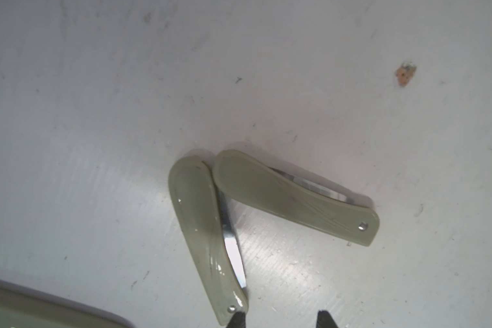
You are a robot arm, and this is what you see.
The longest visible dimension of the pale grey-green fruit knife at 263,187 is 0.103 meters.
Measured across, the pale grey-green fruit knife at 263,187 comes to 0.023 meters.
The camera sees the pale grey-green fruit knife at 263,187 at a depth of 0.114 meters.
